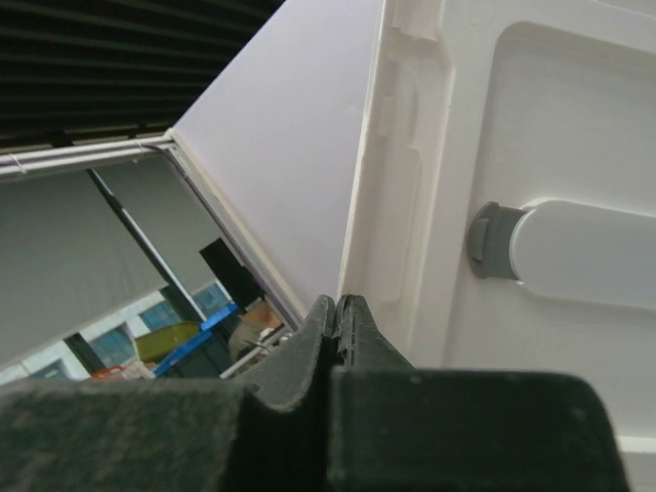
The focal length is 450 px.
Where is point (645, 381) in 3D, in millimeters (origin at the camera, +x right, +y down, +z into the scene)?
(131, 56, 172)

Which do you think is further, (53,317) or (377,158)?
(53,317)

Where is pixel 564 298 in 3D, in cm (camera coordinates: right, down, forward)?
(9.0, 2.0, 16.2)

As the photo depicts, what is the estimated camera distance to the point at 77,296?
3.41m

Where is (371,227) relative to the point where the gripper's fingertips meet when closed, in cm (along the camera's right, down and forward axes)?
(1.1, -2.5, 0.4)

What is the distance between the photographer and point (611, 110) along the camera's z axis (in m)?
0.16

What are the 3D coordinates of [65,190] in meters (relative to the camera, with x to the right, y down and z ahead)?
(-2.087, -0.446, 3.706)

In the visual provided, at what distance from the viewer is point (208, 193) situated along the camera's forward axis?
105.1cm

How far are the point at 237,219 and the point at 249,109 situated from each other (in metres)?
0.25

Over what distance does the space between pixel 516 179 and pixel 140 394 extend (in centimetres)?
15.6

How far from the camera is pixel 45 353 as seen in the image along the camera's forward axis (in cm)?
315.3

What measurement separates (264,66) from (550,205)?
35.80 inches

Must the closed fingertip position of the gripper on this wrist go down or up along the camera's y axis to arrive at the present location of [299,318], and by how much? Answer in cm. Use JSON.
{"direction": "down", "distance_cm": 13.9}

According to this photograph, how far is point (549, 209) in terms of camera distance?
0.16m

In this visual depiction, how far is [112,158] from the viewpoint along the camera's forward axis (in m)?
0.95

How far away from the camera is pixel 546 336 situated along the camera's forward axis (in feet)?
0.55

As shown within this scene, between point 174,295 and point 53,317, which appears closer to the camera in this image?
point 53,317

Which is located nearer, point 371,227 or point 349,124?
point 371,227

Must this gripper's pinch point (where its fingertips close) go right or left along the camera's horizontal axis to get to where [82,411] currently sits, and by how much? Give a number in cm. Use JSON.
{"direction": "left", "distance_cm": 2.2}

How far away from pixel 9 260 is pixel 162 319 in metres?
1.10

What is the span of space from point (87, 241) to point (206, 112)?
3.04 m

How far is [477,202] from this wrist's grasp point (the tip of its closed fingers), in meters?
0.06

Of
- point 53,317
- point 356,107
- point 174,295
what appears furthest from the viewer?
point 174,295

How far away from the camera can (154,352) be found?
3404 mm

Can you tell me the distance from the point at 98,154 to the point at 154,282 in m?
3.12

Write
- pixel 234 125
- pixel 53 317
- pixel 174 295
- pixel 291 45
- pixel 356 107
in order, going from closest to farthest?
pixel 356 107, pixel 291 45, pixel 234 125, pixel 53 317, pixel 174 295

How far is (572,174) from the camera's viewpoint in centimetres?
16.2
